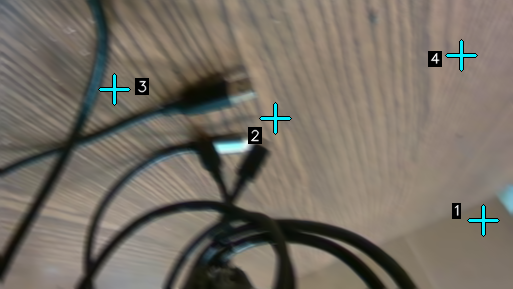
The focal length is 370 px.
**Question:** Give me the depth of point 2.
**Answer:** about 0.250 meters

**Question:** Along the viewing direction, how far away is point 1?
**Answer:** about 0.850 meters

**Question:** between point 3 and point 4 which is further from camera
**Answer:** point 4

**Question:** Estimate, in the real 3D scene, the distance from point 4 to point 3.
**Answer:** about 0.234 meters

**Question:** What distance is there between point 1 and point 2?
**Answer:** about 0.794 meters

